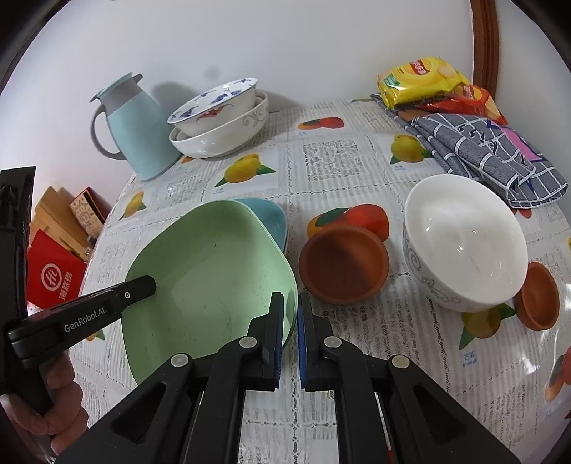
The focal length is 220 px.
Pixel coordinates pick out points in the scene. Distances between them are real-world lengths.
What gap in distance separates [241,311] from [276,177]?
0.19 m

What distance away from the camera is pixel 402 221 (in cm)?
20.8

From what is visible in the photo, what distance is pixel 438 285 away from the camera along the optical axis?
11.5 centimetres

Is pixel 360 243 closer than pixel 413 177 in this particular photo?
Yes

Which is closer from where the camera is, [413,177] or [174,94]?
[413,177]

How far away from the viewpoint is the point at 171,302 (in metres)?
0.17

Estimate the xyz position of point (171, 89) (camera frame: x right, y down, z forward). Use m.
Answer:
(-0.274, -0.356, 0.359)

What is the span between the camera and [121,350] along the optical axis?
18.8 cm

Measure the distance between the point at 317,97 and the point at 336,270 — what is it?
42.9cm

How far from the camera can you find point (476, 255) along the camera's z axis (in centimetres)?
16.4

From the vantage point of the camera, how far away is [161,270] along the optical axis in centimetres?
17.6

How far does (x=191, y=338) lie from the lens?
14.9 cm

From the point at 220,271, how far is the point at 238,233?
0.03 meters

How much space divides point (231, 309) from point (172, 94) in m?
0.51

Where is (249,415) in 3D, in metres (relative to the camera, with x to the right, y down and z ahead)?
(-0.034, 0.141, 0.137)

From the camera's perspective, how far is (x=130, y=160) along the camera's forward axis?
354mm

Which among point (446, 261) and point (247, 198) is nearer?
point (446, 261)
